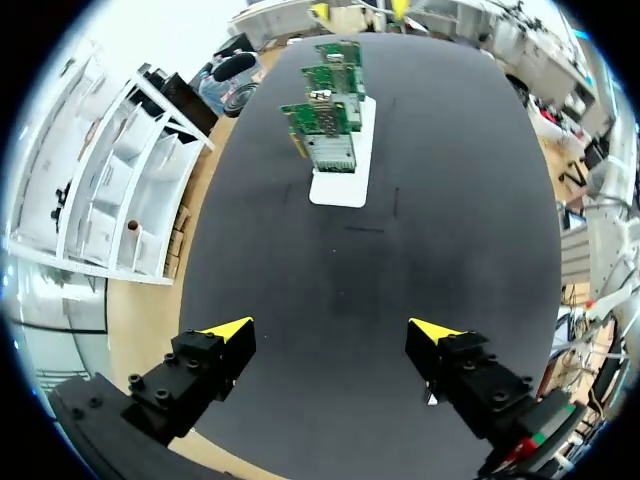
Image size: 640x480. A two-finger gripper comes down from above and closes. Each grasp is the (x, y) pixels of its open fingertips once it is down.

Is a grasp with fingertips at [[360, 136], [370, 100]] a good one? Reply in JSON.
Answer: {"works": false, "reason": "misses"}

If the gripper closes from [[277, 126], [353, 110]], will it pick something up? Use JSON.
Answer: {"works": true}

